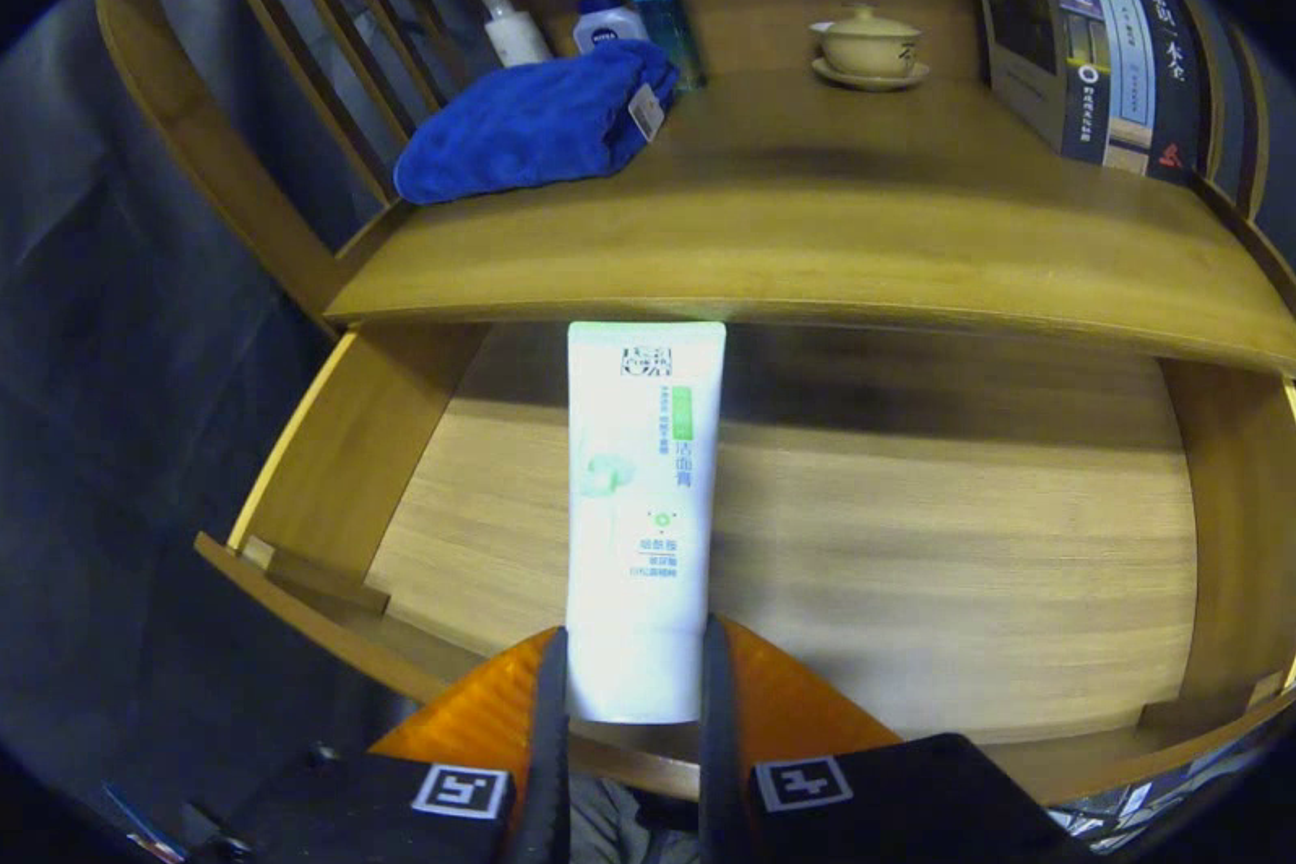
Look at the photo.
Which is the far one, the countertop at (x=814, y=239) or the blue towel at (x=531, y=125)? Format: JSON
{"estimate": "blue towel"}

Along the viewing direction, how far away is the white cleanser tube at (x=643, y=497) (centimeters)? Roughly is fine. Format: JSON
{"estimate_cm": 13}

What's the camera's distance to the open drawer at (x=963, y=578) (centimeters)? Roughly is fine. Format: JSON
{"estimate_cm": 23}

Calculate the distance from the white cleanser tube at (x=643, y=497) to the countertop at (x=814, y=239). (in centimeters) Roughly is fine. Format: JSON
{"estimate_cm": 16}

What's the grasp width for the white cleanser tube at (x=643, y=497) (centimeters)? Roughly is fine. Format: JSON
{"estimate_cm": 4}

